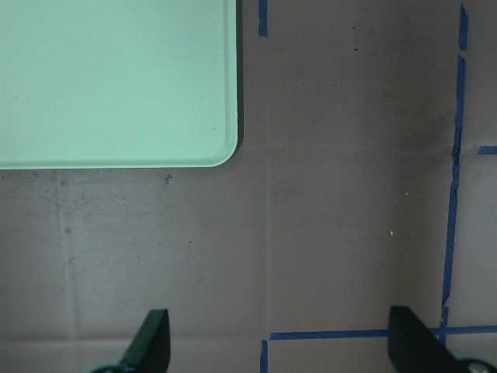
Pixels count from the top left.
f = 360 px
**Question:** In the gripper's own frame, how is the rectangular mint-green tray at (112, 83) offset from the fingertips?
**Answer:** 17.1 cm left / 14.7 cm up / 27.4 cm forward

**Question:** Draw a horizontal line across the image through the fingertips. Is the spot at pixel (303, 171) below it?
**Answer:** no

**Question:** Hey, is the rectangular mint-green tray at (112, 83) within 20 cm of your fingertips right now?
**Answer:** no

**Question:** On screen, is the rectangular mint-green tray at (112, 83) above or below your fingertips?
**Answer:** above

